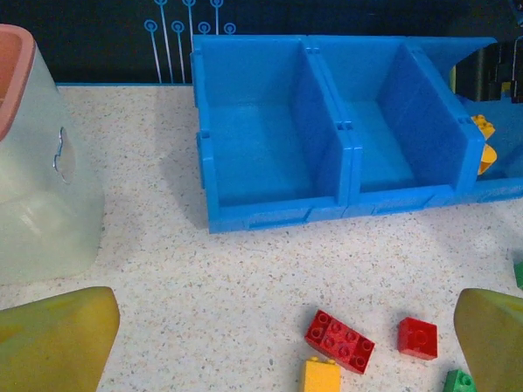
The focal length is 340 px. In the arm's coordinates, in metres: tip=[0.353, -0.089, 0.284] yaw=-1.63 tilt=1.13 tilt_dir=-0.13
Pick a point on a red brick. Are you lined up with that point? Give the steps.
Red brick: pixel (340, 340)
Going straight down, the gripper lands: below the image
Error right in the image ≈ 0.094 m
Error up in the image ≈ 0.048 m
Image right, in the arm's axes = (cos(yaw), sin(yaw)) = (cos(-1.63), sin(-1.63)) = (-0.059, -0.998)
Image up, in the arm's axes = (-sin(yaw), cos(yaw)) = (0.998, -0.059)
Move = error right * image right + error up * image up = 0.094 * (-0.059, -0.998) + 0.048 * (0.998, -0.059) = (0.042, -0.097) m
Target = tip + move = (0.353, -0.089) + (0.042, -0.097) = (0.395, -0.186) m
Length of the move = sqrt(0.042^2 + (-0.097)^2) = 0.106 m
Lined up (within 0.02 m)? 0.106 >= 0.02, so no
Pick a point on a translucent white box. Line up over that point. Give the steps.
Translucent white box: pixel (39, 183)
Going straight down, the gripper lands: below the image
Error right in the image ≈ -0.160 m
Error up in the image ≈ 0.114 m
Image right, in the arm's axes = (cos(yaw), sin(yaw)) = (cos(-1.63), sin(-1.63)) = (-0.059, -0.998)
Image up, in the arm's axes = (-sin(yaw), cos(yaw)) = (0.998, -0.059)
Move = error right * image right + error up * image up = -0.160 * (-0.059, -0.998) + 0.114 * (0.998, -0.059) = (0.123, 0.153) m
Target = tip + move = (0.353, -0.089) + (0.123, 0.153) = (0.476, 0.064) m
Length of the move = sqrt(0.123^2 + 0.153^2) = 0.196 m
Lined up to begin with (within 0.02 m)? 0.196 >= 0.02, so no
